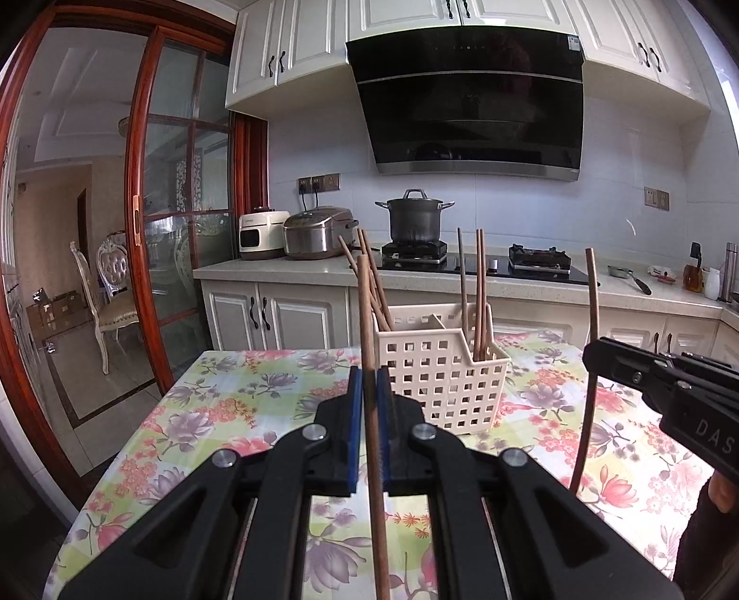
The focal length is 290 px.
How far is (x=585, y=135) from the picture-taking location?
0.902m

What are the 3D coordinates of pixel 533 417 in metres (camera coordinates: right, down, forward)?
(0.227, 0.162, 0.336)

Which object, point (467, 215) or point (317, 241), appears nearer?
point (317, 241)

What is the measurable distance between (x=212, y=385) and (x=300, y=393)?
0.163 m

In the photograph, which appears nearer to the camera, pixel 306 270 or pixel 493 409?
pixel 493 409

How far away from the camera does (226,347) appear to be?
4.050 ft

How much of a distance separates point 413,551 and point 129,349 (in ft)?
10.138

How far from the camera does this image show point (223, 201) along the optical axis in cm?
147.2

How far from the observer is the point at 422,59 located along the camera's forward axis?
2.661ft

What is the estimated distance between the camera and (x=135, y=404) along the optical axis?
4.497ft

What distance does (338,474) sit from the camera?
67mm

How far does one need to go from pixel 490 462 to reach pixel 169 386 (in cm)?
151.9

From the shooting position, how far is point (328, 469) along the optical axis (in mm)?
69

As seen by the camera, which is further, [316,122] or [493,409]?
[316,122]

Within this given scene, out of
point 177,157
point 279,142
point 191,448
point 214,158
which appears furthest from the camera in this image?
point 279,142

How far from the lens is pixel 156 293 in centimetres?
112.6

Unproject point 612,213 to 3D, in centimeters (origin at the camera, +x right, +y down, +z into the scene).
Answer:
(111.2, -40.2, 95.5)

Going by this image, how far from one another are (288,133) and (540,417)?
5.700ft

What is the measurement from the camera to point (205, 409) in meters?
0.367

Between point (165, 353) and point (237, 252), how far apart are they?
0.729 meters

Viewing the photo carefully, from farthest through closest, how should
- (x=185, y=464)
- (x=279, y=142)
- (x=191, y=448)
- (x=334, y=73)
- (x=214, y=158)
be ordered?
(x=279, y=142), (x=214, y=158), (x=334, y=73), (x=191, y=448), (x=185, y=464)

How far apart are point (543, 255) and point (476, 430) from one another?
2.587 ft

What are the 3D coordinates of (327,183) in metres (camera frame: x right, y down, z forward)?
(-0.221, -0.614, 1.449)
